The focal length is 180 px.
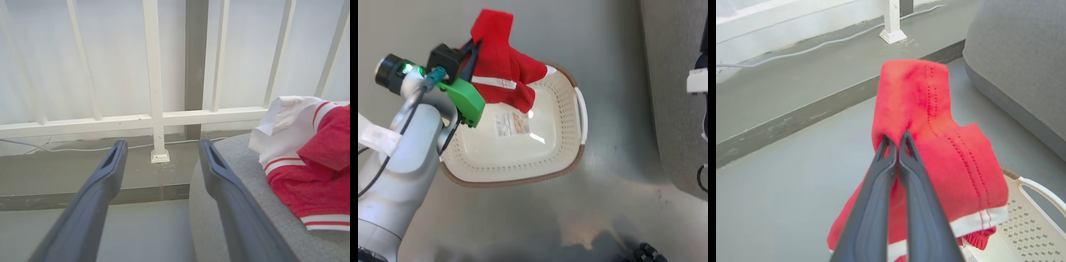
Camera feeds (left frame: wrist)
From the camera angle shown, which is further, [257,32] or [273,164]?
[257,32]

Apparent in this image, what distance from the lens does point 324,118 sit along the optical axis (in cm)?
16.8

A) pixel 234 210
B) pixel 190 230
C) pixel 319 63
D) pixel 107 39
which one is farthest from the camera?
pixel 319 63

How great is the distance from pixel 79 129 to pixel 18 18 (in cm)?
51.3

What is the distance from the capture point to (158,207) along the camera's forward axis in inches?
23.67

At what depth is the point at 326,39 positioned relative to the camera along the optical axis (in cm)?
81.6

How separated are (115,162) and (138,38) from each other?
0.752 metres

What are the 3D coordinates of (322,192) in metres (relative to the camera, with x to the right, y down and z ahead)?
(0.143, 0.060, 0.185)

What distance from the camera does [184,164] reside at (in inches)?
26.75

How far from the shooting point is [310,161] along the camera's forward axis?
0.191m

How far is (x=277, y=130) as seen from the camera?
214 millimetres

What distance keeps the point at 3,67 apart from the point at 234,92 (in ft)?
3.430

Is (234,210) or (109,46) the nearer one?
(234,210)

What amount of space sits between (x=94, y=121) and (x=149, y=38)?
1.071 ft

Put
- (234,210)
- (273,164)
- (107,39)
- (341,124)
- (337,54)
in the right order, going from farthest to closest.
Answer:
(107,39), (337,54), (273,164), (341,124), (234,210)

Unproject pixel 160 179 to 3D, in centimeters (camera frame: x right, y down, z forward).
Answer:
(-5.2, 16.6, 61.6)

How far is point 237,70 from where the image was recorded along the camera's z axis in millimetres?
840

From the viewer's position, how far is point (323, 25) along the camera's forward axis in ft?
2.583

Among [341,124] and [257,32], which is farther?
[257,32]

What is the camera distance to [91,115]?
84.1cm

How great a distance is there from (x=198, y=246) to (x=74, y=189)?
1.471 ft

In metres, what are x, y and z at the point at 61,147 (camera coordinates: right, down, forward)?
(-0.542, 0.078, 0.801)

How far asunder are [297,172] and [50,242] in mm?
234
